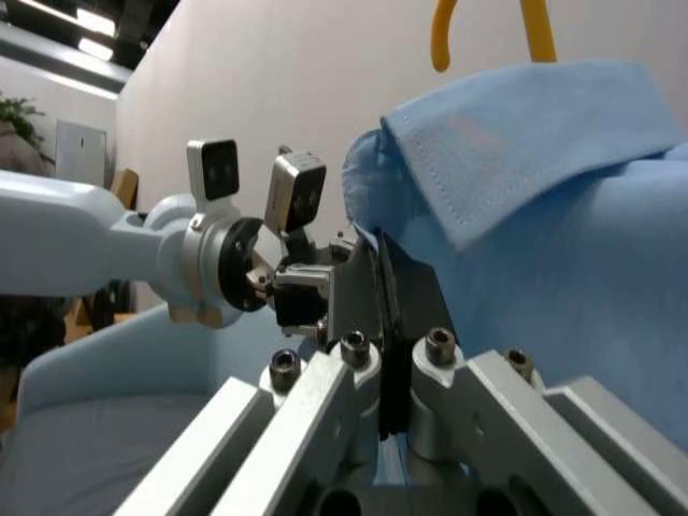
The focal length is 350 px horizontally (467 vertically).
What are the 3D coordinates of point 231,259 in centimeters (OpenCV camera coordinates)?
(-9.9, 0.0, 31.5)

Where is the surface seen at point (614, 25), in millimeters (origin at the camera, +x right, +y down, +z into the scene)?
(417, -267, 531)

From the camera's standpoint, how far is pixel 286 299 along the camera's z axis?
26.6cm

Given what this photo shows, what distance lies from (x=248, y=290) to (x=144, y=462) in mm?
814

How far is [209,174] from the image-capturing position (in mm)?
324

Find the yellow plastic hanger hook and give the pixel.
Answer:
[439, 38]

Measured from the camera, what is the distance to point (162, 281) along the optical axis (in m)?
0.349

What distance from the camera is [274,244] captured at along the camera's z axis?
303mm

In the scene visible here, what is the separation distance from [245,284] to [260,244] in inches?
1.20

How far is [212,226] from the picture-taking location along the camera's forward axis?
330mm

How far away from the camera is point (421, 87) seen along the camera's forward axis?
0.798m

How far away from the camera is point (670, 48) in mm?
487

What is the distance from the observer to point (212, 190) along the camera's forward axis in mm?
334
